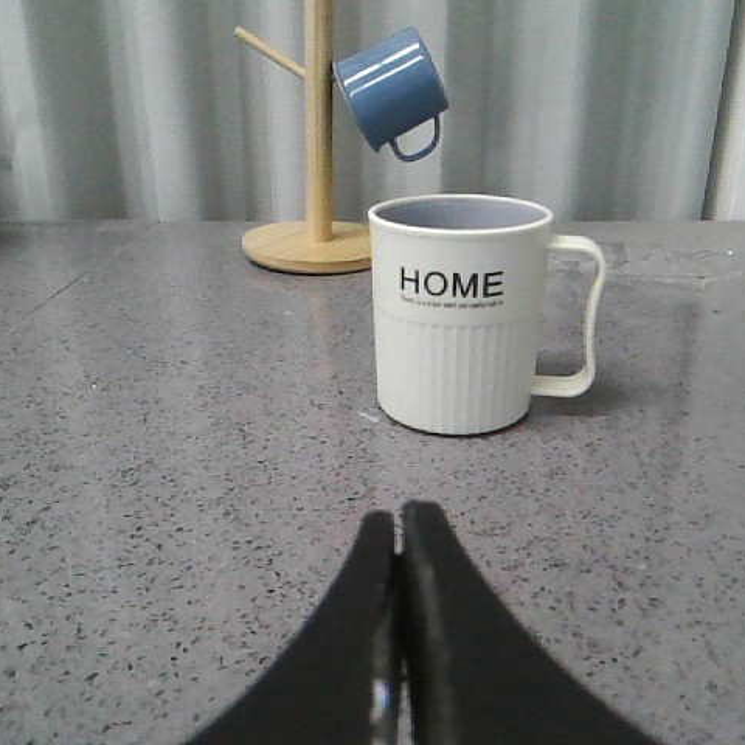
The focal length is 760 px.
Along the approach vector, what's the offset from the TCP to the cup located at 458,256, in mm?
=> 209
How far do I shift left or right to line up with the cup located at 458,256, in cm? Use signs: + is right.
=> 2.4
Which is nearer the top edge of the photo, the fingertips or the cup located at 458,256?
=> the cup located at 458,256
